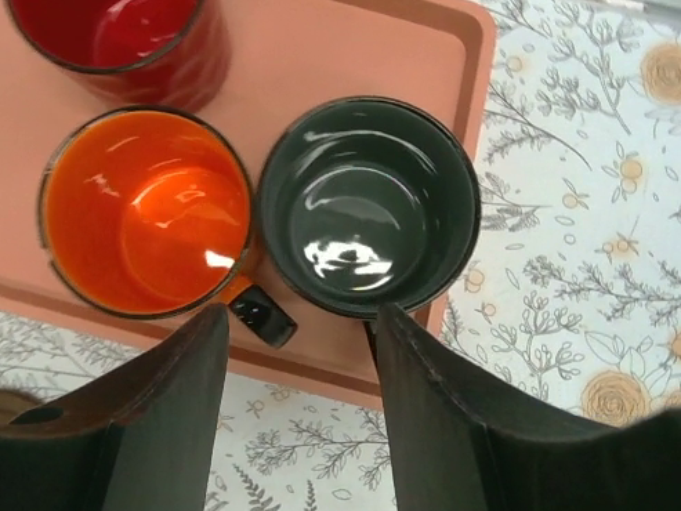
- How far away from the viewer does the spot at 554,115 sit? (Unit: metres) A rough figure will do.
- ~0.33 metres.
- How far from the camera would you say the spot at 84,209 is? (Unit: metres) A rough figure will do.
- ~0.24 metres.
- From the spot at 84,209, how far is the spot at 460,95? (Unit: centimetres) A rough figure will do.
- ~21 centimetres.
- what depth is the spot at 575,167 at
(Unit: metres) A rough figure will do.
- ~0.33 metres.
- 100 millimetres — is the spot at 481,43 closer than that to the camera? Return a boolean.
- False
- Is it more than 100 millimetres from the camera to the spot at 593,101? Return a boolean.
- True
